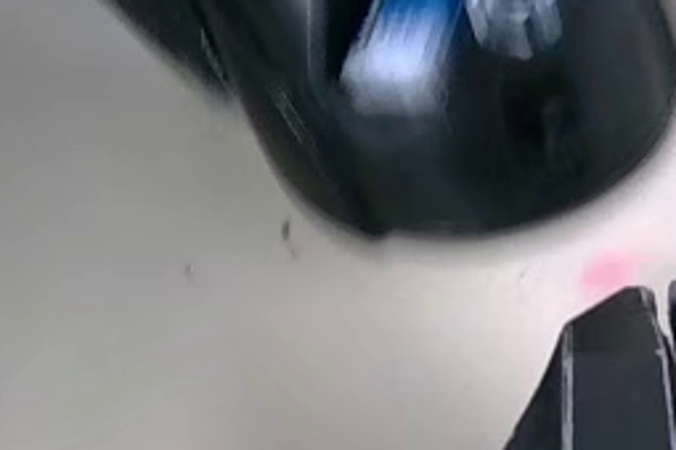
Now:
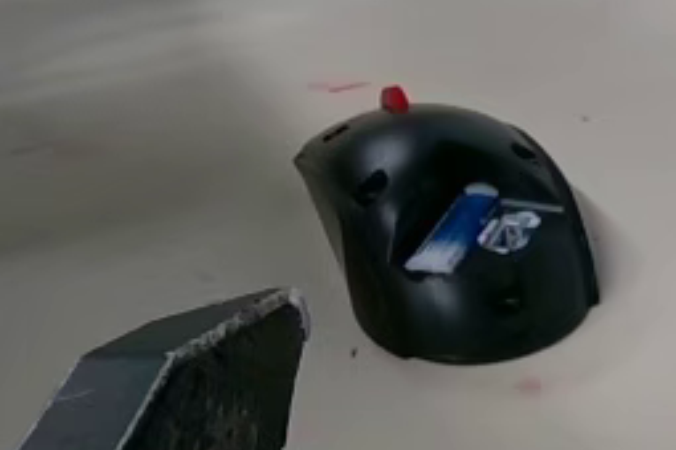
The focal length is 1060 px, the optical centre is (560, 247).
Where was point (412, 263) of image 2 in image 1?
[355, 64]
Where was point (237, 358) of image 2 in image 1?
on the gripper
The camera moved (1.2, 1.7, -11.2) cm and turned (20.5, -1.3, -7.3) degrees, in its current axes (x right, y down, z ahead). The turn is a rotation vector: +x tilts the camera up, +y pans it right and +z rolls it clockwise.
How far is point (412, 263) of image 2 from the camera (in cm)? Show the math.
Same point in image 1: (355, 64)
Lens distortion: small
Corrected for the turn = (355, 64) rotated by (-20.5, 1.3, 7.3) degrees = (381, 423)
Shift in y = 423 - 263 = 160 px
Pixels from centre = 423 - 247 = 176 px
Depth = (focal length * move down - pixels from centre * move ahead) / shift = (1060 * 1.7 - 176 * (-11.2)) / 160 = (1802 - (-1971.2)) / 160 = 3773.2 / 160 = 23.6 cm
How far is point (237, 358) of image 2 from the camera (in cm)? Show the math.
Same point in image 1: it moves with the camera, so can't triangulate
Estimated depth ~ 8.5 cm
